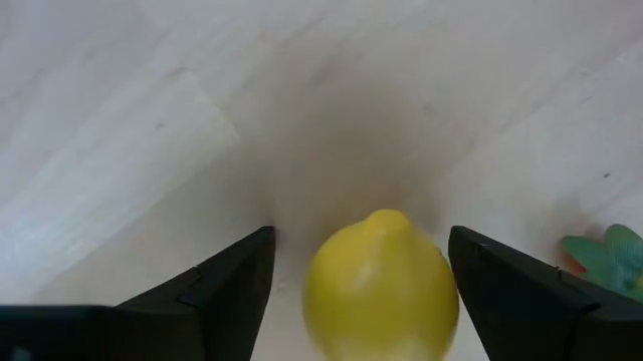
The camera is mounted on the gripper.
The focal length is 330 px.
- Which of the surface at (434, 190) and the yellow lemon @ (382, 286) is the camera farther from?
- The surface at (434, 190).
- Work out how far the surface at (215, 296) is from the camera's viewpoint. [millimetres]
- Approximately 65 millimetres.
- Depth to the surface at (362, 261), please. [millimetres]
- Its depth is about 91 millimetres.
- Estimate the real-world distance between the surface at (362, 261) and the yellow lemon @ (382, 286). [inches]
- About 0.3 inches apart.
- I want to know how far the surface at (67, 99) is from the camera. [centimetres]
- That's 9.0 centimetres.
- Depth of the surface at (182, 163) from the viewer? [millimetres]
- Close to 99 millimetres.
